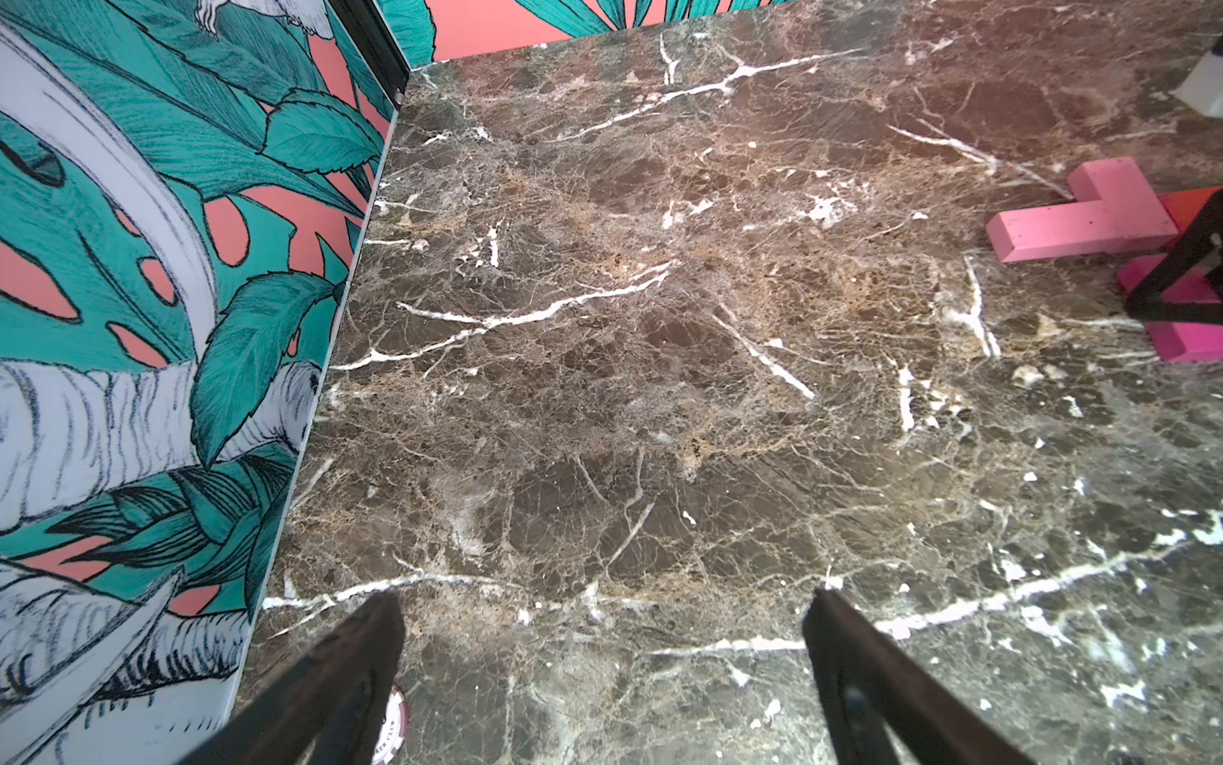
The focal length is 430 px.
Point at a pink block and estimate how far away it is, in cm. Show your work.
Location: (1059, 229)
Edges: (1051, 206), (1057, 257)
Size in the image = sqrt((1057 - 1051)^2 + (257 - 206)^2) = 51 px
True size ≈ 3.2 cm
Distance from the camera = focal length * true size / size in the image = 430 * 3.2 / 51 = 27.0 cm
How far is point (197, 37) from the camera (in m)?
0.31
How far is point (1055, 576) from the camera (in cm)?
22.2
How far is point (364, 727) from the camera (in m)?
0.08
